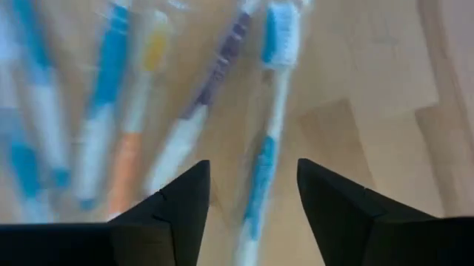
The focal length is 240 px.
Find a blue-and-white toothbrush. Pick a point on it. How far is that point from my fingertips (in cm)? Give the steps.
Where the fingertips would meet: at (259, 171), depth ≈ 10.9 cm
Blue-and-white toothbrush: at (45, 94), depth ≈ 13.3 cm
Forward = object depth - fingertip depth = 13.3 - 10.9 = 2.4 cm
Right of the fingertips ≈ -11.7 cm
Down from the fingertips ≈ -3.8 cm
Total distance = sqrt(forward^2 + right^2 + down^2) = sqrt(2.4^2 + (-11.7)^2 + (-3.8)^2) = 12.5 cm
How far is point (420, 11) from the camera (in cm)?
11.8
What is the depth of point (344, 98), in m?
0.13
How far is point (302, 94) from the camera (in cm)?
13.0
